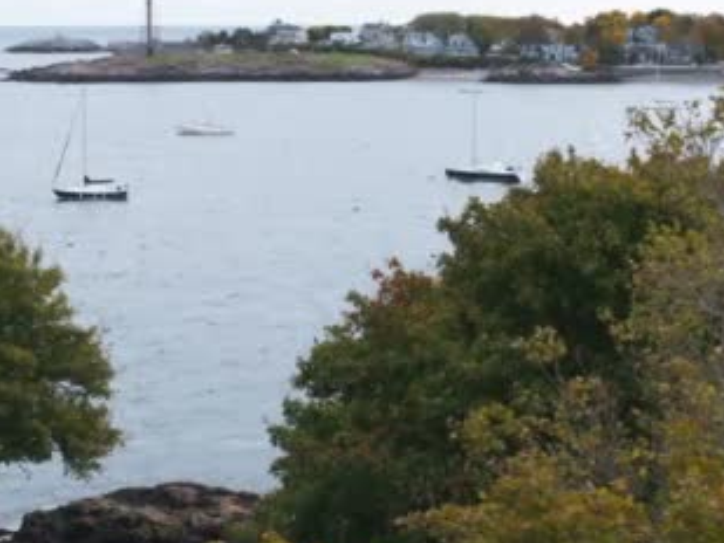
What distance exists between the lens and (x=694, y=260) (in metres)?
18.8

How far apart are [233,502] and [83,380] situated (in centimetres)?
749

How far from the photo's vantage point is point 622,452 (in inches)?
694

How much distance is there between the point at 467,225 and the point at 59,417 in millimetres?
11964

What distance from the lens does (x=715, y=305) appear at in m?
18.2

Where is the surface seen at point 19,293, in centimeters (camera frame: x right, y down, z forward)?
(-759, 50, 3932)

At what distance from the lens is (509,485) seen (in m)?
11.0

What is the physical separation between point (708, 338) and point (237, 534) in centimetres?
1820

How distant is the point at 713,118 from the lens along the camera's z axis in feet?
63.3

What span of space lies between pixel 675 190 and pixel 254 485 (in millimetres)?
29411

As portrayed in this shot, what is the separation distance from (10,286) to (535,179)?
13883mm

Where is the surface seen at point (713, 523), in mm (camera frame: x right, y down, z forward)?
(1894, 1360, 9787)

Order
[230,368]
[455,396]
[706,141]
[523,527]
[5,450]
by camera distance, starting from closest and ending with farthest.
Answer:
1. [523,527]
2. [706,141]
3. [455,396]
4. [5,450]
5. [230,368]

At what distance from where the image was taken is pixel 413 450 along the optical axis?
28.9 metres

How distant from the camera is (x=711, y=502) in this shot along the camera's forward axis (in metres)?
9.84

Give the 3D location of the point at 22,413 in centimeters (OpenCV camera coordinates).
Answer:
(-722, 302, 3767)

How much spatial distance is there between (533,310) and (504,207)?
73.1 inches

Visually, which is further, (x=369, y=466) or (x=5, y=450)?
(x=5, y=450)

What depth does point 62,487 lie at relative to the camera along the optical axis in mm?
52530

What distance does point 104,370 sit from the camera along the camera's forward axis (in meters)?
40.5

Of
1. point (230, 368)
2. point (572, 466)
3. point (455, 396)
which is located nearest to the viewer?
point (572, 466)

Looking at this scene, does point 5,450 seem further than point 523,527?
Yes

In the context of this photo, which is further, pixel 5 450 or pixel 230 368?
pixel 230 368
